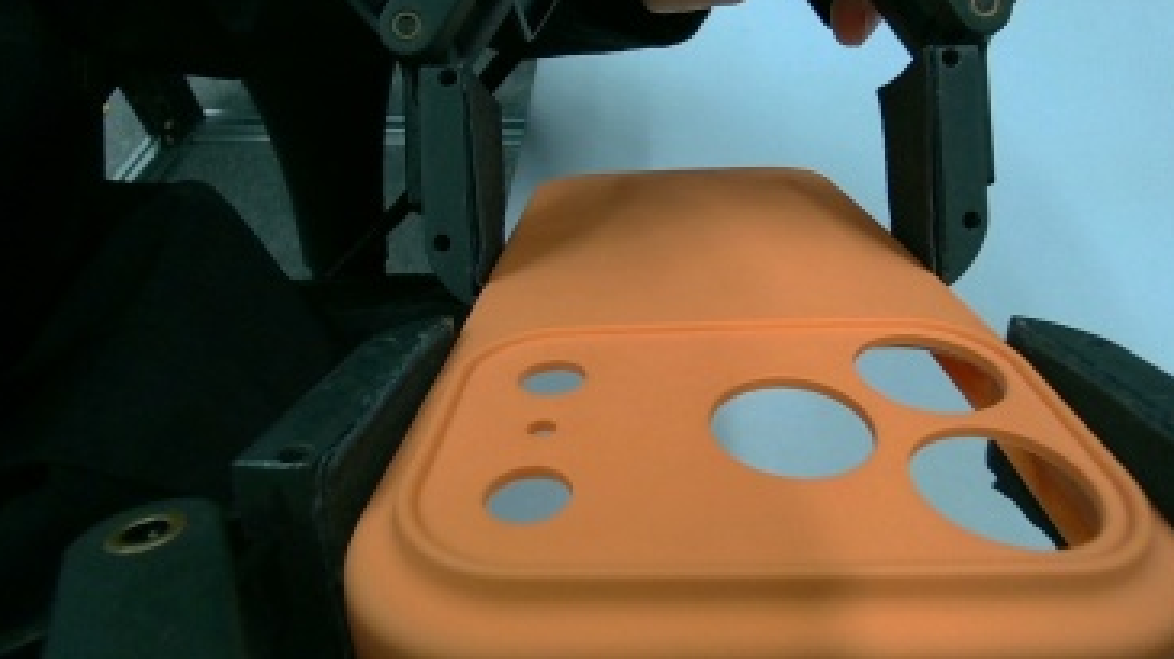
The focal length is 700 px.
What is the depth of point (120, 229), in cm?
28.8
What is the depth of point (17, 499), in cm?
19.7
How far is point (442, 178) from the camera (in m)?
0.117
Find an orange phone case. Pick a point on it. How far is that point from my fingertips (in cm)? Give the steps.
Where the fingertips would meet: at (719, 355), depth ≈ 11.2 cm
Orange phone case: at (715, 580), depth ≈ 5.5 cm
Forward = object depth - fingertip depth = 5.5 - 11.2 = -5.7 cm
Right of the fingertips ≈ -0.5 cm
Down from the fingertips ≈ 1.4 cm
Distance = sqrt(forward^2 + right^2 + down^2) = sqrt((-5.7)^2 + (-0.5)^2 + 1.4^2) = 5.9 cm
